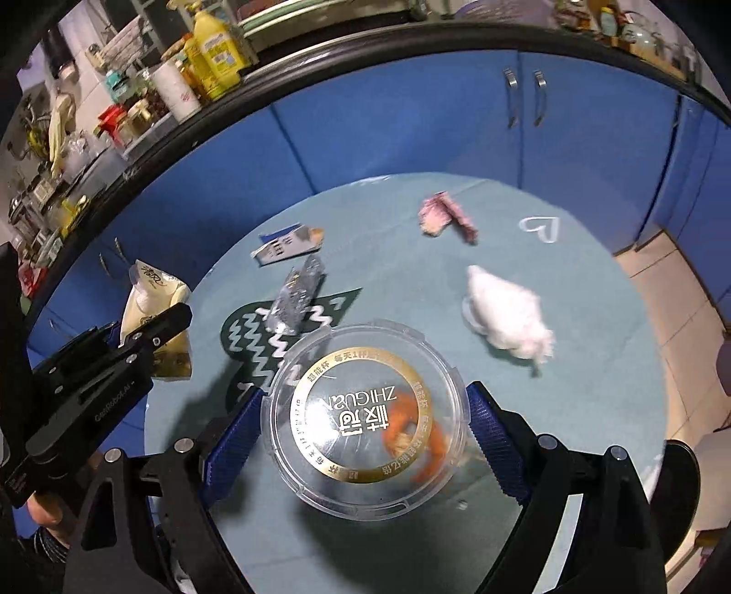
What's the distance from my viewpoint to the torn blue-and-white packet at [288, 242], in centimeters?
30.2 centimeters

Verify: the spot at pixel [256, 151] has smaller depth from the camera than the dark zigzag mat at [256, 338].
nope

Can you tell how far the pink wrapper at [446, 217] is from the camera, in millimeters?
270 millimeters

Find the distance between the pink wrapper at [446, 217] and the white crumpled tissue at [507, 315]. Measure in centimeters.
14.2 centimeters

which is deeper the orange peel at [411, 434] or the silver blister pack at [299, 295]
the silver blister pack

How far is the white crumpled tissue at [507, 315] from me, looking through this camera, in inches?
6.7 inches

